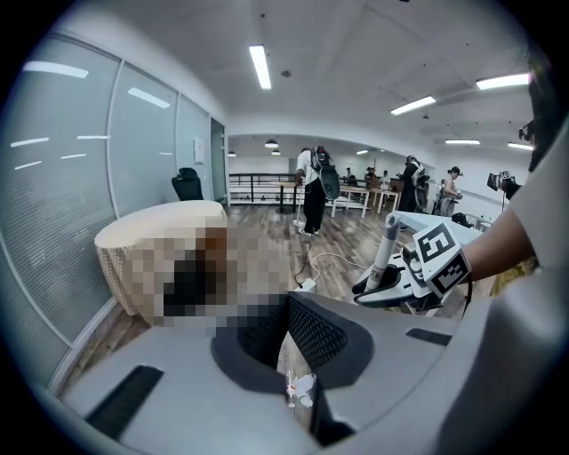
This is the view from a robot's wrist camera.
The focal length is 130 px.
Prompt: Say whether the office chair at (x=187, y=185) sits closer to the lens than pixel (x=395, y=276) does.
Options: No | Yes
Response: No

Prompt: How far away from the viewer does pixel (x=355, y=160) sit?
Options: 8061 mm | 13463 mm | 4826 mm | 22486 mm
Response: 4826 mm

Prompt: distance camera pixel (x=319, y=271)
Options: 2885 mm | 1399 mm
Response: 1399 mm

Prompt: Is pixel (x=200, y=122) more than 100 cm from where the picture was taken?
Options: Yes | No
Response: Yes

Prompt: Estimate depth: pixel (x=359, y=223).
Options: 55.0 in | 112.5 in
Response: 112.5 in

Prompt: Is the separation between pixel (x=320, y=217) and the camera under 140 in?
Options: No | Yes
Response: Yes

